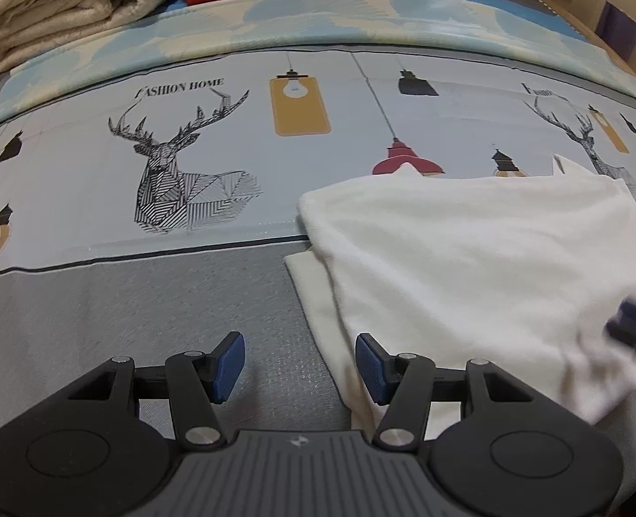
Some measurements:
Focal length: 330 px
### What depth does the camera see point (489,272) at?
Approximately 240 mm.

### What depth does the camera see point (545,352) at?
Approximately 209 mm.

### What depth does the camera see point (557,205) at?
Approximately 299 mm.

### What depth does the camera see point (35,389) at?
Approximately 188 mm.

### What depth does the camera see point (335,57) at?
Approximately 406 mm.

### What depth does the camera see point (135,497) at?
Approximately 38 mm.

